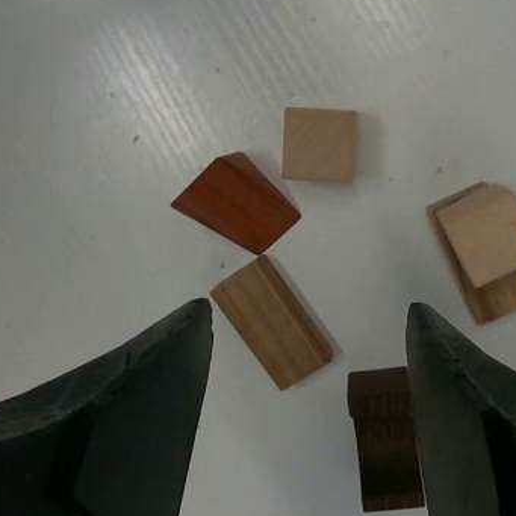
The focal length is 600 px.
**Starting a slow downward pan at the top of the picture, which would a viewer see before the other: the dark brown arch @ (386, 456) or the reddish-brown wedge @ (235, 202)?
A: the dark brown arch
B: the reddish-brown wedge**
B

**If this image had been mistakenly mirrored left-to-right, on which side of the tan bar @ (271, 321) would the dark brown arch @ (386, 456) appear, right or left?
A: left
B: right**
A

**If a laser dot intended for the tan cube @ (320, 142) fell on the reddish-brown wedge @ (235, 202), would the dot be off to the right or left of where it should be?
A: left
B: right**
A

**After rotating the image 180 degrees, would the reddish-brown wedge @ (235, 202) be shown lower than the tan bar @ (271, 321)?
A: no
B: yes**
B

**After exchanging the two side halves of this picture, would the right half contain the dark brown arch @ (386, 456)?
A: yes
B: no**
B

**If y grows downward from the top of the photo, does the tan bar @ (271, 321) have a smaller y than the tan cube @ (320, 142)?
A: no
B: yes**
A

